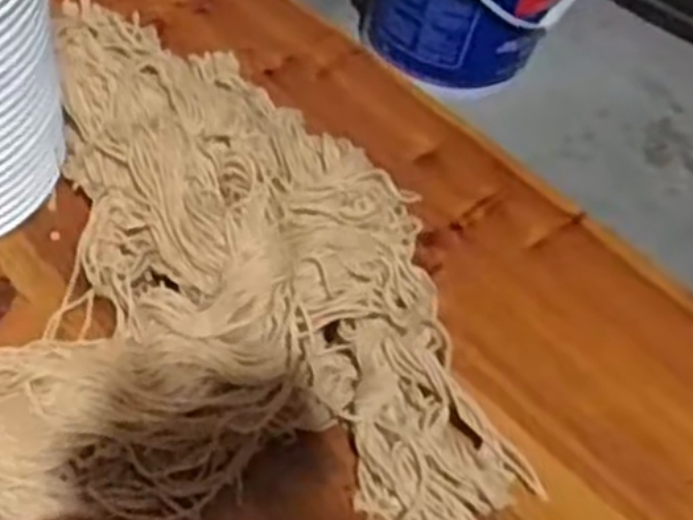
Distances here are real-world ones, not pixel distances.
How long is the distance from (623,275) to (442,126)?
0.13 m

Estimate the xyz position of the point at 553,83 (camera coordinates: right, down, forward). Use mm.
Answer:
(322, -299, 1756)

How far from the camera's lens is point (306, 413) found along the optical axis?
0.48 meters

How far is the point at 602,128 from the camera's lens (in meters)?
1.72

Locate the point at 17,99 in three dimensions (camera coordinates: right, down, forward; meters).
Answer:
(-0.176, -0.085, 0.508)

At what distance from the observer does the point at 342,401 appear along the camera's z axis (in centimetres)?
48.2

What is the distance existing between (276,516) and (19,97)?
0.804 feet

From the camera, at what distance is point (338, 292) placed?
0.48 m

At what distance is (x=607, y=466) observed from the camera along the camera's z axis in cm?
50.6

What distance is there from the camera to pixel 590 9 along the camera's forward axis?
5.581ft

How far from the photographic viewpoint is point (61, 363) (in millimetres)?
463

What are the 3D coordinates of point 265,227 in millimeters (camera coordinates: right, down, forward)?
(-40, -16, 474)

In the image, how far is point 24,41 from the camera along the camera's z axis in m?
0.50

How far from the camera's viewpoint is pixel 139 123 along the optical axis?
518mm
